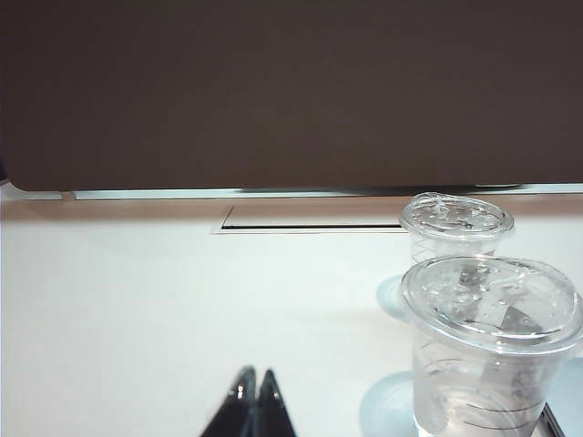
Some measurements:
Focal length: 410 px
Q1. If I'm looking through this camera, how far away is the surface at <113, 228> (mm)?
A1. 663 mm.

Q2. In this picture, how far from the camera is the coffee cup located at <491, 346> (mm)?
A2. 206 mm.

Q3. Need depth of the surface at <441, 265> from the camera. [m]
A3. 0.258 m.

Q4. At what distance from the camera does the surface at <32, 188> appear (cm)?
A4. 76.3 cm.

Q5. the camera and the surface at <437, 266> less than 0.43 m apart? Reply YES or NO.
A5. YES.

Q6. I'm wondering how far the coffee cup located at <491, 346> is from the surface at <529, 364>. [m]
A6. 0.022 m.

